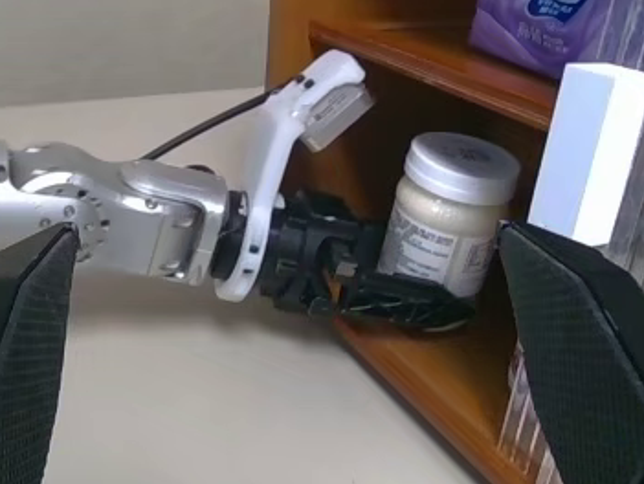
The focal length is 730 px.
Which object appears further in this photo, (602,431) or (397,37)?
(397,37)

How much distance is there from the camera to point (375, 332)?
1.294ft

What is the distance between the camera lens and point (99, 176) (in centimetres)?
31.2

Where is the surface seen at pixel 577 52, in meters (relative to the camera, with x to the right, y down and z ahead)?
(0.094, -0.071, 0.281)

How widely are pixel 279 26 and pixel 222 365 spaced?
0.604ft

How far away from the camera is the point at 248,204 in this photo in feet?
1.130

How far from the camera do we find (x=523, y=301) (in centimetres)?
10.8

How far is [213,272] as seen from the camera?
35.4 centimetres

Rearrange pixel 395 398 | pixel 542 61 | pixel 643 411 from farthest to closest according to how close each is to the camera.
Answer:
1. pixel 395 398
2. pixel 542 61
3. pixel 643 411

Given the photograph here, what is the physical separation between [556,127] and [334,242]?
157 mm

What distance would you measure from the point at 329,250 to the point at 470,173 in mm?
76

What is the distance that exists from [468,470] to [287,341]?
12.2 centimetres

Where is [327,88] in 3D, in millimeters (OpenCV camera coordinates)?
(2, -71, 335)

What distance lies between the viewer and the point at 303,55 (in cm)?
38.0

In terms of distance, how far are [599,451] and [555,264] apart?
2.4 cm

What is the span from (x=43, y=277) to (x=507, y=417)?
26.5 cm

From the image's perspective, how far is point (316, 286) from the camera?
14.47 inches

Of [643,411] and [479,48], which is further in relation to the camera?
[479,48]

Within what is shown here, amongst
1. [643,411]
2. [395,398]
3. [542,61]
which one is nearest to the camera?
[643,411]

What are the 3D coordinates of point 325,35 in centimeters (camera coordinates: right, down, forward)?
(0.1, -10.5, 36.5)

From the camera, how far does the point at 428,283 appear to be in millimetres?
366

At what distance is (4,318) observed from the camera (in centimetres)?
7.8

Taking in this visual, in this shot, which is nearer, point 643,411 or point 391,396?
point 643,411
